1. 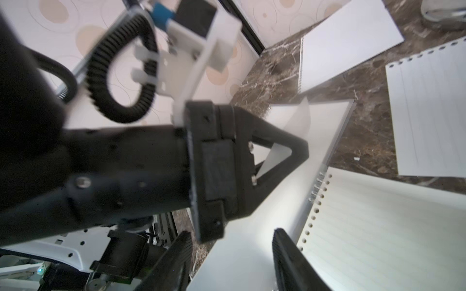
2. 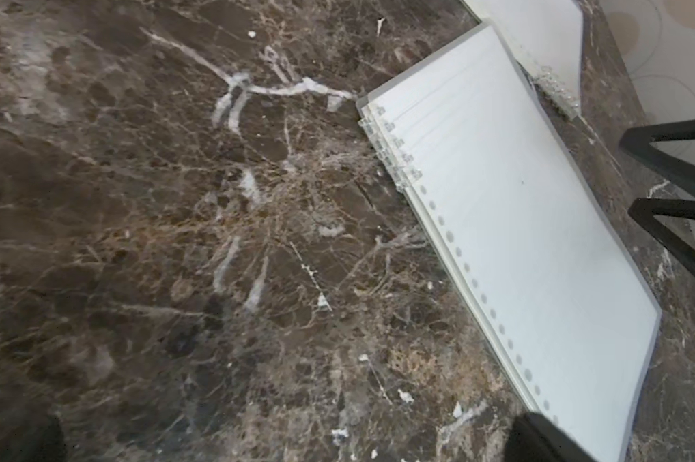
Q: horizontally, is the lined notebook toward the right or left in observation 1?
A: Right.
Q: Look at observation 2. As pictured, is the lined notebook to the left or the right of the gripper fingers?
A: Right.
